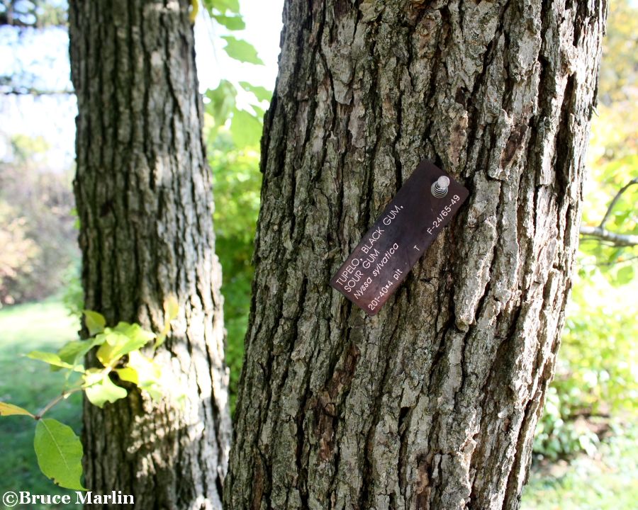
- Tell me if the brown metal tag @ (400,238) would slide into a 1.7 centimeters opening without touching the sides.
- no
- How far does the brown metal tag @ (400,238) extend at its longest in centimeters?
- 9.9 centimeters
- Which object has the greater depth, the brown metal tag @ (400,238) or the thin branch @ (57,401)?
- the thin branch
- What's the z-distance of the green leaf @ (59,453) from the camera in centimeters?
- 48.4 centimeters
